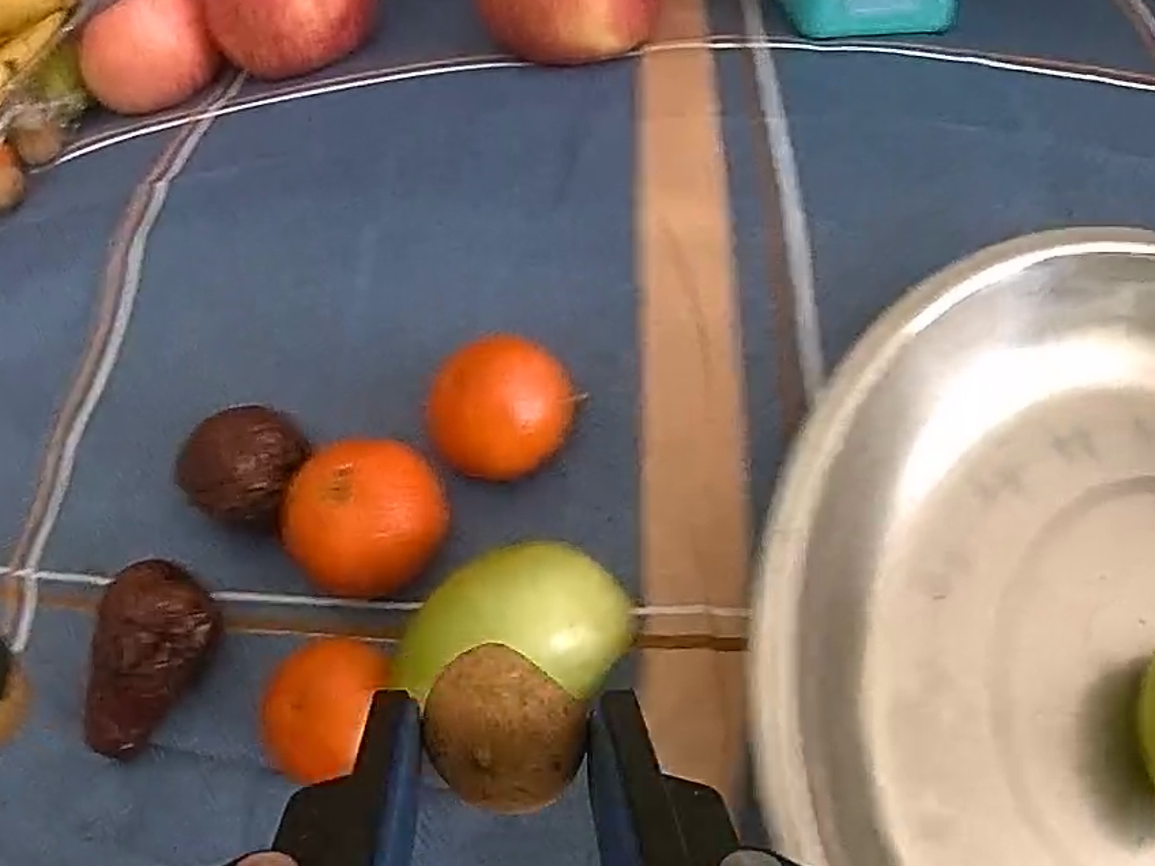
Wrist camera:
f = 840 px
Where should a highlight box go to cover the steel plate located at [1078, 441], right or left? Right.
Which piece, left or right, would the wrinkled dark brown fruit located at [161, 625] land in if the picture were sliced top to bottom at a point between the wrinkled dark brown fruit located at [161, 625] and the tangerine located at [365, 515]? Left.
Once the image is turned upside down by a half-turn rotation, is the tangerine located at [365, 515] on the right or left of the wrinkled dark brown fruit located at [161, 625]? Left.
Would a small pan to the right move the steel plate located at [1078, 441] closer to the edge of the picture? No.
